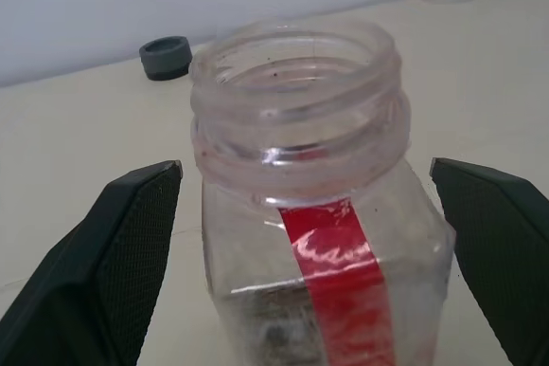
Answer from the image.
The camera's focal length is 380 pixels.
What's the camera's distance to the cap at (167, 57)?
about 45.9 centimetres
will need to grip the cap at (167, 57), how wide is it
about 6.1 centimetres
